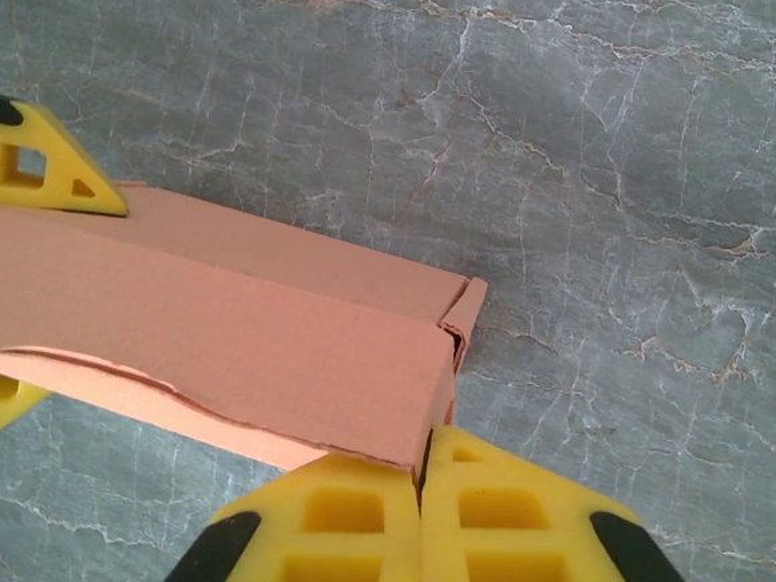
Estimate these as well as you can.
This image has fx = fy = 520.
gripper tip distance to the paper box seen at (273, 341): 0.03m.
